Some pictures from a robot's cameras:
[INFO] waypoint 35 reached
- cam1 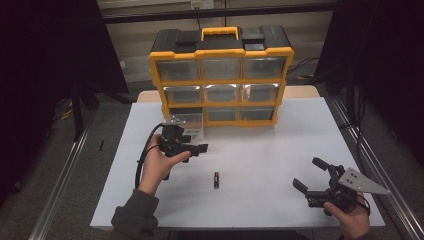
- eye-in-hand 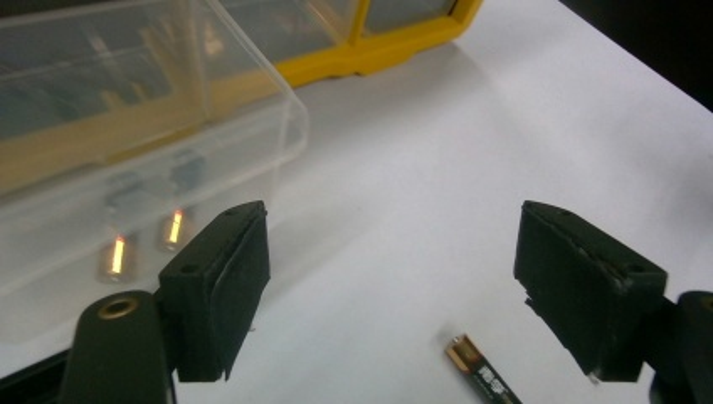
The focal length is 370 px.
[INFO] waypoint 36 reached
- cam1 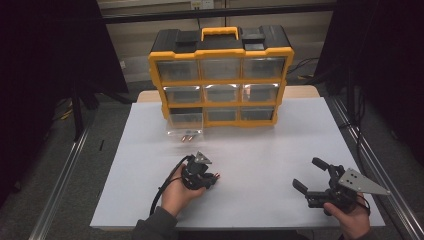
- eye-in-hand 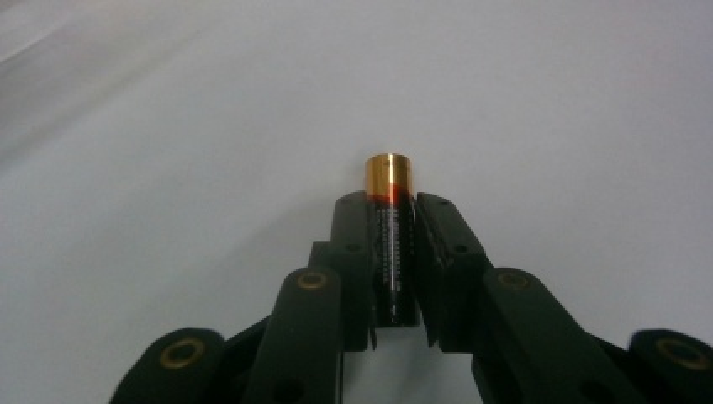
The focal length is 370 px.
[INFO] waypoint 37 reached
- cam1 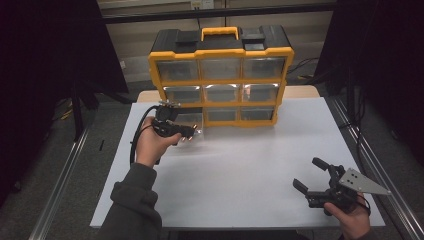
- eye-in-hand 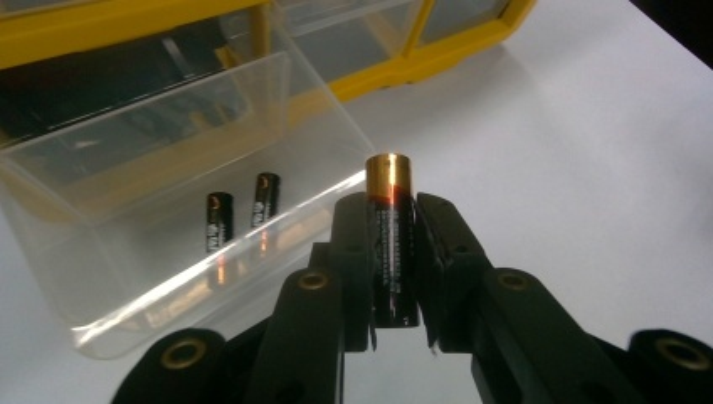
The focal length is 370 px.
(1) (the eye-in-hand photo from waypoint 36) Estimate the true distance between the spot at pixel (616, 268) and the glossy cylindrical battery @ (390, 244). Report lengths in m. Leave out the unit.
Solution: 0.089
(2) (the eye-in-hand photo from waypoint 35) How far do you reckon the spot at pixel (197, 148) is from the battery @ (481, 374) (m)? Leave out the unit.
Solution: 0.169
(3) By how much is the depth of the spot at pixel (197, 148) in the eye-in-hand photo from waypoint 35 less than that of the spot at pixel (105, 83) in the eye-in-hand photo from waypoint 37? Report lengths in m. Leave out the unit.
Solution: 0.113
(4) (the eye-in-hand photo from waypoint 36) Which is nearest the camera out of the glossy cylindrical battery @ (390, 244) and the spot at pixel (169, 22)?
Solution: glossy cylindrical battery @ (390, 244)
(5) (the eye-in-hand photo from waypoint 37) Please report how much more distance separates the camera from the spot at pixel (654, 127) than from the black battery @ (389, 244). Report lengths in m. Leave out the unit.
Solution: 0.263
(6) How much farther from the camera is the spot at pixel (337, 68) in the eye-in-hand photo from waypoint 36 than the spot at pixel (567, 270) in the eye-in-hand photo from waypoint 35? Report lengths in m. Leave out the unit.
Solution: 0.058
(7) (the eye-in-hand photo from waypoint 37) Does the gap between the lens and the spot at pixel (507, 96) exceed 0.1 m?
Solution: yes
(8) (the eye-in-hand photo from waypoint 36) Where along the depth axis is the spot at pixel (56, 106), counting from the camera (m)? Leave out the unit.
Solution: 0.118
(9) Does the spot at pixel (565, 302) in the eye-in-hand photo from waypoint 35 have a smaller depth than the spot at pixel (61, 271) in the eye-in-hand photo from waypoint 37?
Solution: yes
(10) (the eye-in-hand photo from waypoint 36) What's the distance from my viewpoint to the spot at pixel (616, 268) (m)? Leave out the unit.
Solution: 0.125
